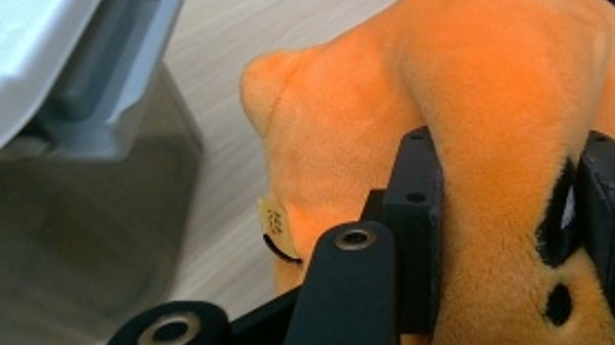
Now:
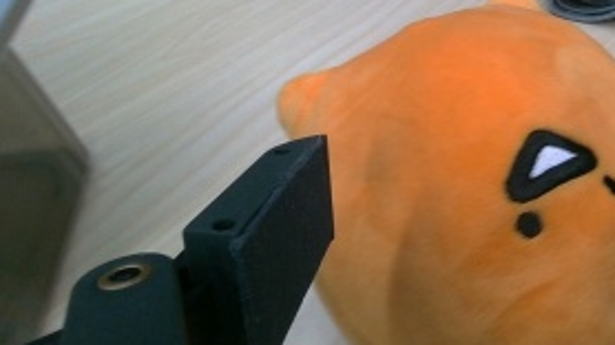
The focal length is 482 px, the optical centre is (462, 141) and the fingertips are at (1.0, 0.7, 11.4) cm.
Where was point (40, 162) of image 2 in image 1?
[169, 144]
